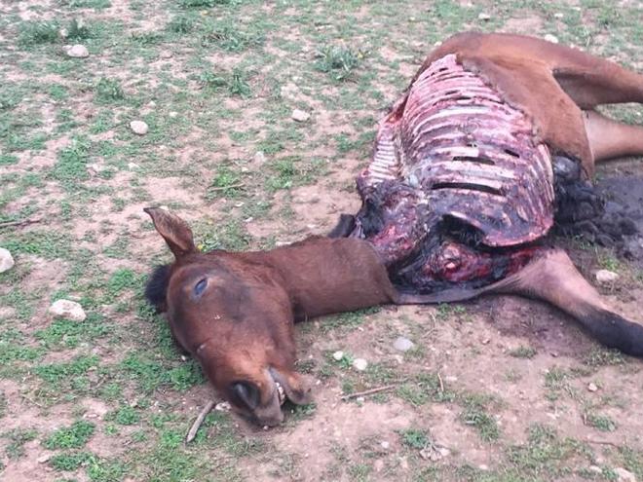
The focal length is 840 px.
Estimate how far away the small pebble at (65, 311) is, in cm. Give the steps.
Edges: (50, 305), (86, 316)
Physical span: about 17.0 cm
Span in the image = sqrt((86 - 50)^2 + (316 - 305)^2) = 38 px
Distance = focal length * physical span / span in the image = 840 * 17.0 / 38 = 375.8 cm
